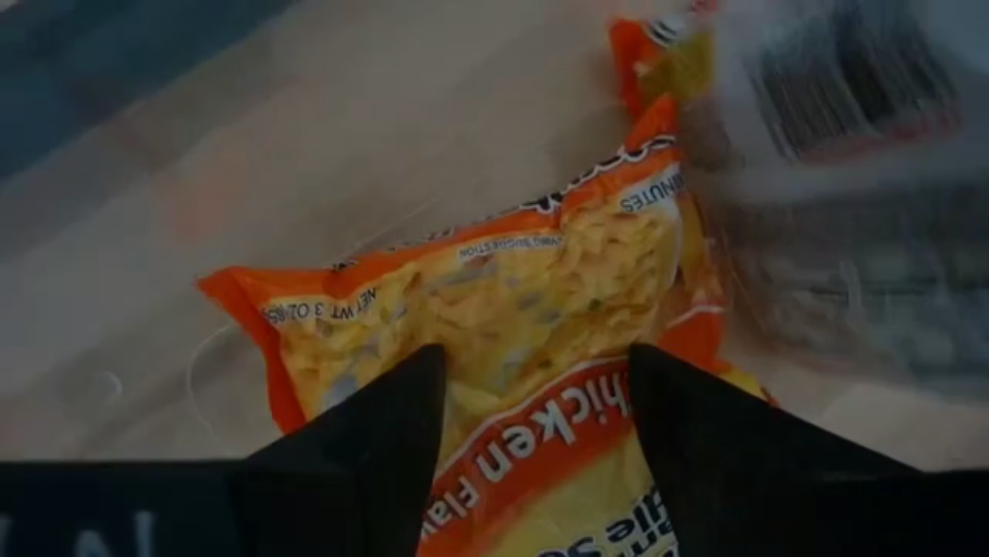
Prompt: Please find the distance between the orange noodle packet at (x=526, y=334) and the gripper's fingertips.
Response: approx. 13 mm

